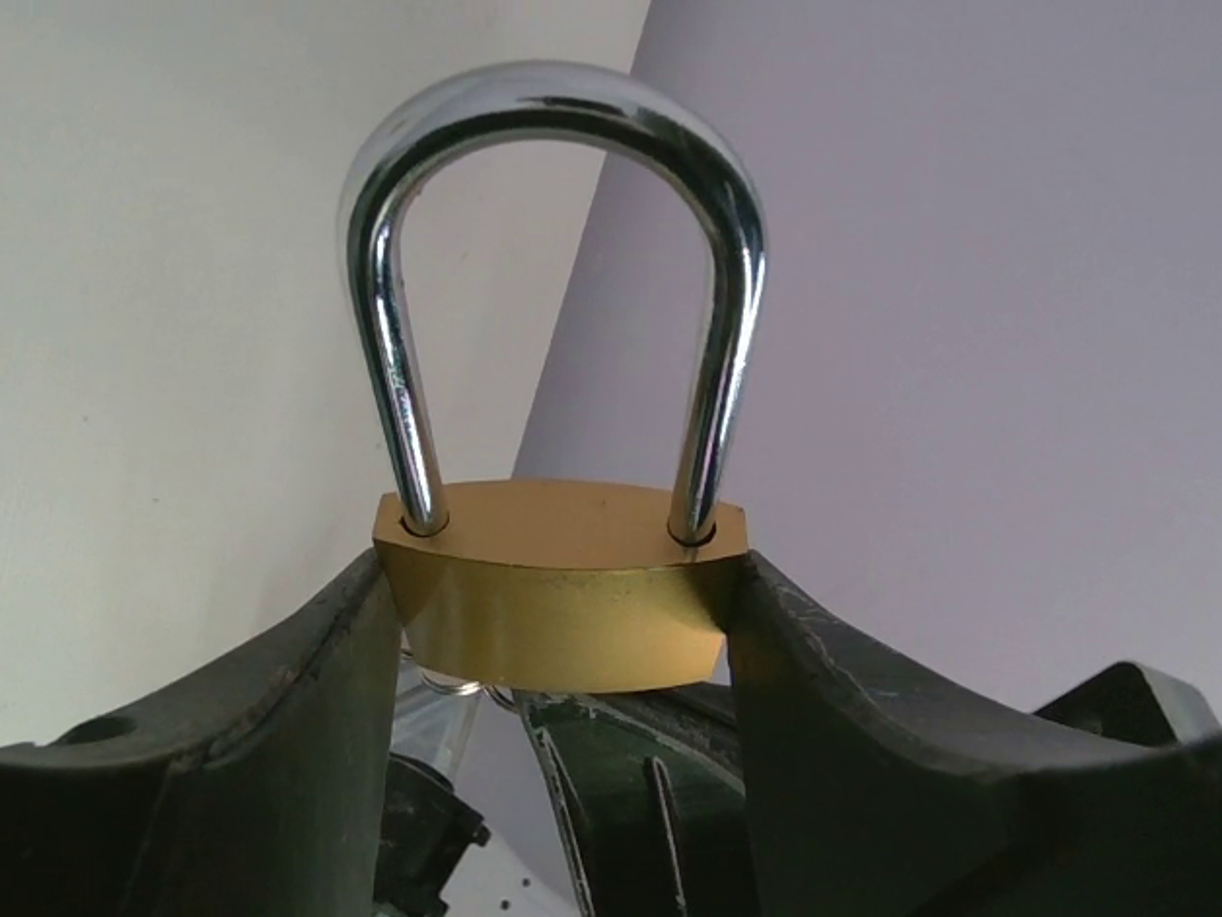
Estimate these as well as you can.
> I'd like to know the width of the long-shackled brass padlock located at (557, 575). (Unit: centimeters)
4.8
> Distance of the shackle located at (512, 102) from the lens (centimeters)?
8.4
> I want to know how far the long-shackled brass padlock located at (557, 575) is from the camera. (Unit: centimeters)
11.9
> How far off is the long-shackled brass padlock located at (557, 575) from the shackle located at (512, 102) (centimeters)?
6.3
